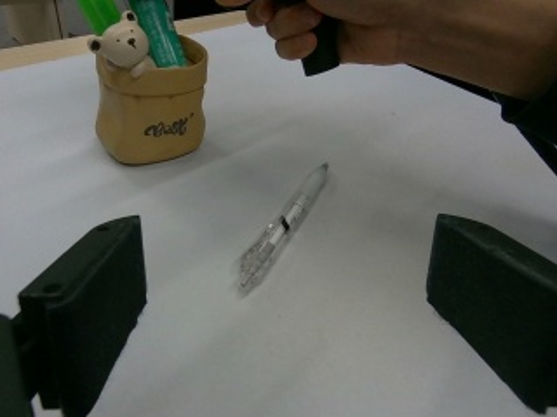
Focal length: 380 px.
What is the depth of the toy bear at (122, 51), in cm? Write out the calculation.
Real span ≈ 2.9 cm
Endpoints: (108, 63), (145, 34)
Apparent span = sqrt((145 - 108)^2 + (63 - 34)^2) = 47 px
Distance = focal length * real span / apparent span = 380 * 2.9 / 47 = 23.4 cm
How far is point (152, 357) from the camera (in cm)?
18.5
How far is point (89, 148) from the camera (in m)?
0.297
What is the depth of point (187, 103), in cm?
27.3
